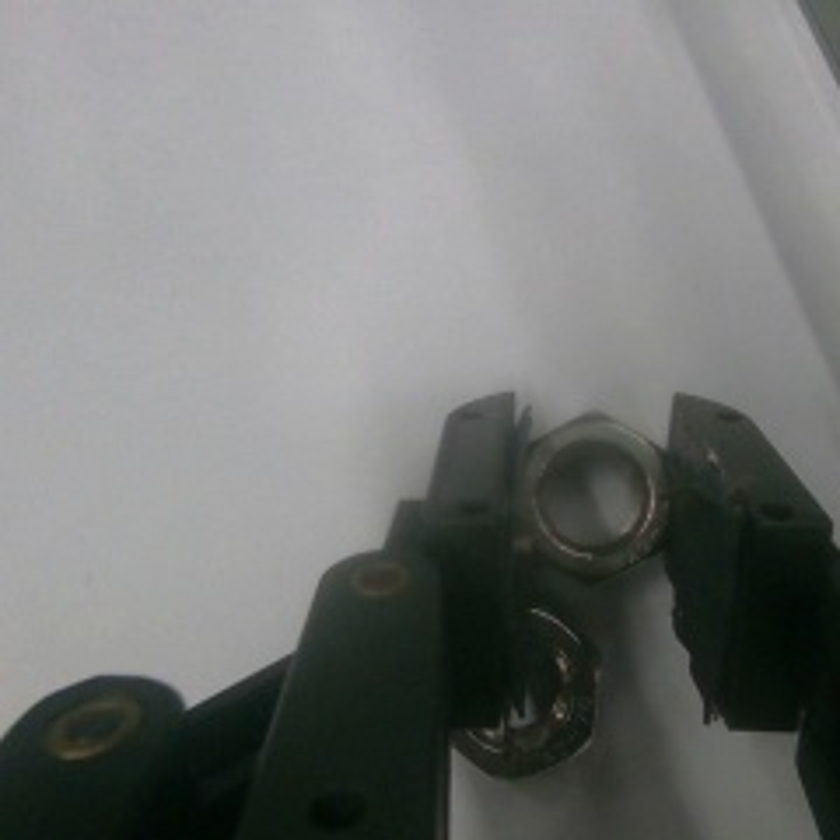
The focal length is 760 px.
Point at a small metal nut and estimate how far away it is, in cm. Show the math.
Location: (593, 435)
Edge pixels: (593, 414), (593, 579)
Size in the image = 579 - 414 = 165 px
Actual size ≈ 2.0 cm
Depth = focal length * actual size / size in the image = 760 * 2.0 / 165 = 9.2 cm
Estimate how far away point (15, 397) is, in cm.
11.7
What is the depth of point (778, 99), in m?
0.124
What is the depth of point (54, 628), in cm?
11.0
